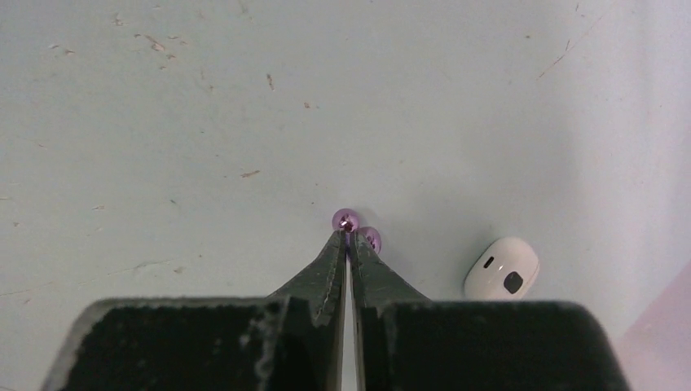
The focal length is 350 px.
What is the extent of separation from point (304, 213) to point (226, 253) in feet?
0.125

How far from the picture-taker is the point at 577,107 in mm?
225

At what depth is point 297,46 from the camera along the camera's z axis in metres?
0.133

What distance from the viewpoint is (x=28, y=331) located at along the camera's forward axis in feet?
0.416

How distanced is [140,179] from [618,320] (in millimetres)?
501

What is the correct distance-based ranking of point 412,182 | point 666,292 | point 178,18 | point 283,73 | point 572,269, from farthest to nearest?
point 666,292 > point 572,269 > point 412,182 > point 283,73 > point 178,18

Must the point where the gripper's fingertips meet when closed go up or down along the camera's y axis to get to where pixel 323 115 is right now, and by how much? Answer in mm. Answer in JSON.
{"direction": "up", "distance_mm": 52}

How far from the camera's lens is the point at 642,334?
436 millimetres

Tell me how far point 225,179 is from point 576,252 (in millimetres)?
293

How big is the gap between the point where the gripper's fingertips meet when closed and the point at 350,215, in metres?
0.024

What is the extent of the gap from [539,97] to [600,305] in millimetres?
277

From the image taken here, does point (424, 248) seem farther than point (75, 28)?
Yes

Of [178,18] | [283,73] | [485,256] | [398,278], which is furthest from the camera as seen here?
[485,256]

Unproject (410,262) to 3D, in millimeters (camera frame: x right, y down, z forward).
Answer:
(36, 38, 204)

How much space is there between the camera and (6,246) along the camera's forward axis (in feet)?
0.376

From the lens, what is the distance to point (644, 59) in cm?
24.0

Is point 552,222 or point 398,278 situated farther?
point 552,222

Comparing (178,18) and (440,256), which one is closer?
(178,18)

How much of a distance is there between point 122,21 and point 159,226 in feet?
0.232

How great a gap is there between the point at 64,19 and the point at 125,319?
4.40 inches

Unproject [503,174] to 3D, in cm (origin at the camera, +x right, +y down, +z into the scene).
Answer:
(9.5, -1.4, 21.5)

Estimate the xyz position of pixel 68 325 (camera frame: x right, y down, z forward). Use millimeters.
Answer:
(-106, 49, 132)

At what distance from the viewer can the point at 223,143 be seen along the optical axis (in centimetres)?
13.4

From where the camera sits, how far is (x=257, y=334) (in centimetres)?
3.2

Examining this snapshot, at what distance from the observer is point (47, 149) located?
11.0cm

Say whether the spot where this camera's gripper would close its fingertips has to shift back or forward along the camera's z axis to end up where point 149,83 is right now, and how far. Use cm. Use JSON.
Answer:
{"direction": "back", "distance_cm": 3.3}

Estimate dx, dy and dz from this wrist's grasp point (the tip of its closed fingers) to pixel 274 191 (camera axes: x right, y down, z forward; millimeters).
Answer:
(-31, -19, 1)
